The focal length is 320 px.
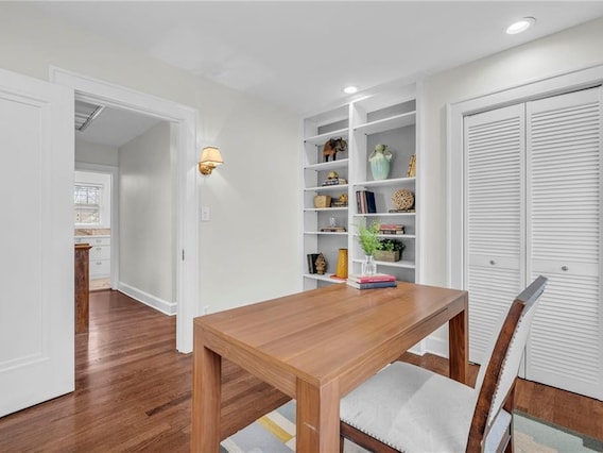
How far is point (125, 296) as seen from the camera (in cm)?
498

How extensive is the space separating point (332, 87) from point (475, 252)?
199cm

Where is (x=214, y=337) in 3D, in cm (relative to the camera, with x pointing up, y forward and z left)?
(-40, 112, 31)

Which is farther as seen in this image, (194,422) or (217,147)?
(217,147)

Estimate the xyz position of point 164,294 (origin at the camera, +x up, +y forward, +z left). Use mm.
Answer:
(-885, 4116, 1807)

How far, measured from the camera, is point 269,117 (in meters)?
3.45

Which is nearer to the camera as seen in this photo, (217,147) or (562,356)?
(562,356)

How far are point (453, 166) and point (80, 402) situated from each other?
3.18 meters

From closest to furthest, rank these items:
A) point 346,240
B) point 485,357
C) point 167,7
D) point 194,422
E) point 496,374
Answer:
point 496,374, point 485,357, point 194,422, point 167,7, point 346,240

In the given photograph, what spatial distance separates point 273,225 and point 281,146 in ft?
3.02

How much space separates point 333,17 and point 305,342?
2.01 m

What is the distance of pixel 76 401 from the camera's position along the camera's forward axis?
77.9 inches

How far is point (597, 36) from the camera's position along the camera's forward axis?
80.7 inches

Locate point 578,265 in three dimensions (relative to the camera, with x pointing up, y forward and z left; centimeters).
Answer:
(-26, 214, -185)

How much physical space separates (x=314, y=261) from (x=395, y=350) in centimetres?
279

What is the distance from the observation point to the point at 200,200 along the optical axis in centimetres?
284

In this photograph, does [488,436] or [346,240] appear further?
[346,240]

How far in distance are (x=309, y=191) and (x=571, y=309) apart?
104 inches

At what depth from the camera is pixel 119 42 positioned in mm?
2302

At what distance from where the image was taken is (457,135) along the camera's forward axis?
2.63m

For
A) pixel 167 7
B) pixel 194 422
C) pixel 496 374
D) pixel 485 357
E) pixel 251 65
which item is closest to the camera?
pixel 496 374

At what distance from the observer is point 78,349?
283 centimetres

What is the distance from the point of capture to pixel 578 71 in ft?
6.87
